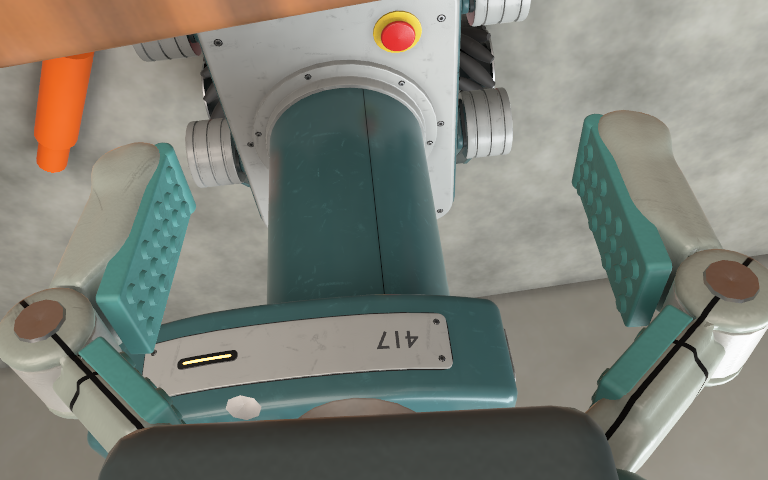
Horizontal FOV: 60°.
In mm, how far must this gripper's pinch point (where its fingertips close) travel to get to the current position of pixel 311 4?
127

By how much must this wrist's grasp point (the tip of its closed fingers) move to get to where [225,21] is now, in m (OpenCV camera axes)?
(-0.054, -0.060, 0.109)

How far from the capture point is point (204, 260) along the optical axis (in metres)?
1.707

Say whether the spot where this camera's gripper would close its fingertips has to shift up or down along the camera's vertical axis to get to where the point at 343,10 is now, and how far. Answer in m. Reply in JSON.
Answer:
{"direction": "up", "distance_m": 0.200}

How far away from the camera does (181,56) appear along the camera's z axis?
72.1 cm

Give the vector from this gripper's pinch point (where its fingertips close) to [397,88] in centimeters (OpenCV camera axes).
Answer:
(1.5, -14.4, 57.3)

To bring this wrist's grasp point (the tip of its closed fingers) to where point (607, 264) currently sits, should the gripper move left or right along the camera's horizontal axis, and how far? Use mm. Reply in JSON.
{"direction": "right", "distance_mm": 36}

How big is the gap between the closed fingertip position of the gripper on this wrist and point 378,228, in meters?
0.448

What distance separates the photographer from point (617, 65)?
130.2 centimetres

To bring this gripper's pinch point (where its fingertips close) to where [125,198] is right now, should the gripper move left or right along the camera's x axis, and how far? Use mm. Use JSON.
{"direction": "left", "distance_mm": 40}

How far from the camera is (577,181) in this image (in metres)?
0.119

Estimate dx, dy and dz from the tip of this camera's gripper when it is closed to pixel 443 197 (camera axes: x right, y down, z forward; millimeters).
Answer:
(78, -40, 737)

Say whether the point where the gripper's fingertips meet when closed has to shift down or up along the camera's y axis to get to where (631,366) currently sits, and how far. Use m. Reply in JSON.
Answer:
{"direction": "down", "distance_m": 0.030}

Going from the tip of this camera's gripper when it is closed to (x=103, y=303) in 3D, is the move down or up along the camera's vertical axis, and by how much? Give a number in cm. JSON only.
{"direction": "down", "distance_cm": 2.4}

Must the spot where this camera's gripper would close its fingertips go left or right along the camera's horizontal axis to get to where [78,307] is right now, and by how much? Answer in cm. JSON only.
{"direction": "left", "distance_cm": 4.1}

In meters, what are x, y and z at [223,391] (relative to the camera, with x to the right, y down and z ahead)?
(-0.102, 0.097, 0.422)

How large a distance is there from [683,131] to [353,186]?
113.9 centimetres

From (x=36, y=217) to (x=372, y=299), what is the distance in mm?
1320

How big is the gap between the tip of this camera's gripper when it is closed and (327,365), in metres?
0.322

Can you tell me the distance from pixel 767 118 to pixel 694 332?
1626mm
